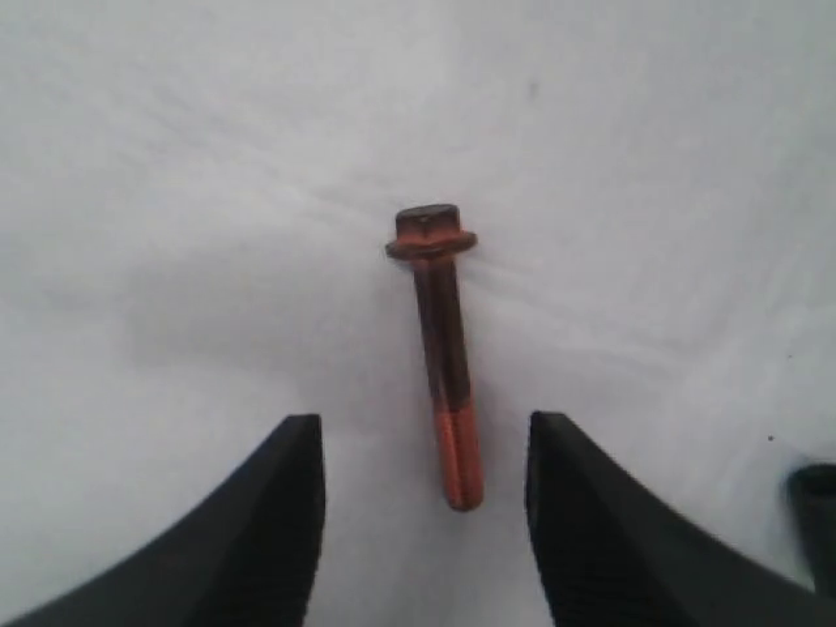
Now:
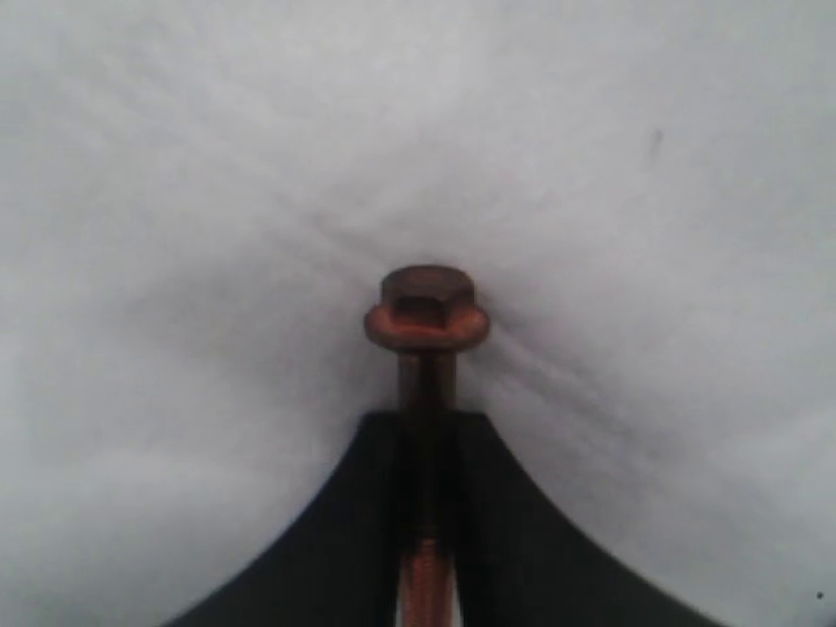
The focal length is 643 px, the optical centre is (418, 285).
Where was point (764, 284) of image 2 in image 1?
[677, 171]
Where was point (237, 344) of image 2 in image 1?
[270, 275]
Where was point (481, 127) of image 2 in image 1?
[429, 79]
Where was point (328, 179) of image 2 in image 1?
[321, 136]
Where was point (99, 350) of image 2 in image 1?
[168, 293]
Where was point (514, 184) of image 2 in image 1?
[462, 120]
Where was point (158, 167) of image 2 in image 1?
[196, 144]
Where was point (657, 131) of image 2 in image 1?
[564, 62]
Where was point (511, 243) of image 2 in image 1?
[469, 166]
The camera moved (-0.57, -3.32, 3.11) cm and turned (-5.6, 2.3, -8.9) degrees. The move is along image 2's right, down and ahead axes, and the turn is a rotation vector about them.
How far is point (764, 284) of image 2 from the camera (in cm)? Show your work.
In image 1: (677, 171)
Lens distortion: small
With the camera's turn undone = (677, 171) rotated by (5.6, -2.3, 8.9) degrees = (672, 147)
Disparity in y = 147 − 284 = -137 px
Pixels from centre = 147 − 285 = -138 px
Depth = (focal length × move down − pixels from centre × move ahead) / disparity = (643 × (-3.32) − (-138) × 3.11) / (-137) = (-2134.76 − (-429.18)) / (-137) = -1705.58 / (-137) = 12.4 cm
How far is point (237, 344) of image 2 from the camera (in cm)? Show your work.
In image 1: (270, 275)
Lens distortion: small
With the camera's turn undone = (270, 275) rotated by (5.6, -2.3, 8.9) degrees = (250, 186)
Disparity in y = 186 − 344 = -158 px
Pixels from centre = 186 − 285 = -99 px
Depth = (focal length × move down − pixels from centre × move ahead) / disparity = (643 × (-3.32) − (-99) × 3.11) / (-158) = (-2134.76 − (-307.89)) / (-158) = -1826.87 / (-158) = 11.6 cm
